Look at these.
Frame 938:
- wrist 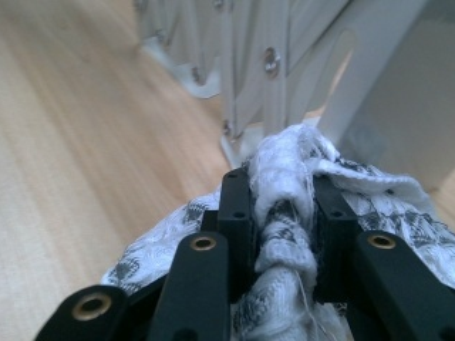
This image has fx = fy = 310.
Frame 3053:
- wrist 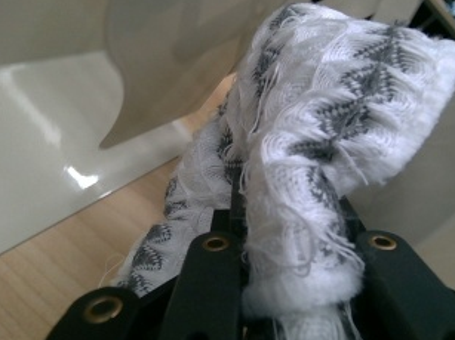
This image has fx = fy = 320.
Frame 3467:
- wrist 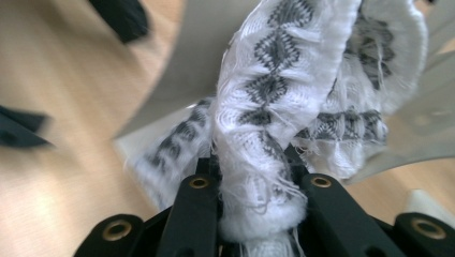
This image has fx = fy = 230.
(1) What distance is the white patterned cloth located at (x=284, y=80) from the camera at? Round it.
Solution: 7 centimetres.
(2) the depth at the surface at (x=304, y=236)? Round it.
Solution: 6 centimetres.
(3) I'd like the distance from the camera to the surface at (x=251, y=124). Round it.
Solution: 7 centimetres.
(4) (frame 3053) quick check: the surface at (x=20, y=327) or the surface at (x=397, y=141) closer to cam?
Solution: The surface at (x=397, y=141).
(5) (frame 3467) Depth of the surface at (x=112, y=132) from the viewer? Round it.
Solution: 11 centimetres.
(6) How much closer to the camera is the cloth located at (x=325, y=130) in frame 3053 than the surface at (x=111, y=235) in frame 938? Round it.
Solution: 8 centimetres.
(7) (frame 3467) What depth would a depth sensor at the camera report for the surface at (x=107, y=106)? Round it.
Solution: 11 centimetres.
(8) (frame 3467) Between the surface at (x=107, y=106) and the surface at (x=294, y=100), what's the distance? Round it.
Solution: 9 centimetres.
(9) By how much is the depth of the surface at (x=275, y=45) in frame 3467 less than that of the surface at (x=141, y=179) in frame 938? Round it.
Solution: 11 centimetres.
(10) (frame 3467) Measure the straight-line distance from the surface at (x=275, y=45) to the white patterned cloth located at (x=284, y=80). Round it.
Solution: 1 centimetre.
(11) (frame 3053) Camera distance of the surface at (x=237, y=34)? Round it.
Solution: 15 centimetres.
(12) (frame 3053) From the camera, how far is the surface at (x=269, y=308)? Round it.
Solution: 6 centimetres.
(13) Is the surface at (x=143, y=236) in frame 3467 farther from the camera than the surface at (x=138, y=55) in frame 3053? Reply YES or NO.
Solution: NO.
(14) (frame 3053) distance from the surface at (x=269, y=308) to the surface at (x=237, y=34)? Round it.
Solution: 13 centimetres.
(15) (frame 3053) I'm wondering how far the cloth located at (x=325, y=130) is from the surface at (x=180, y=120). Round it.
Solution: 16 centimetres.
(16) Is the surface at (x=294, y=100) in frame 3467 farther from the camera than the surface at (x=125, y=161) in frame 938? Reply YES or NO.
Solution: NO.
